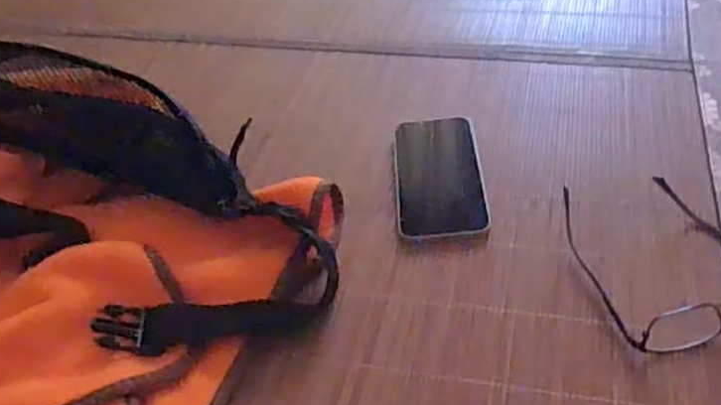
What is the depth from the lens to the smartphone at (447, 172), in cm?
58.2
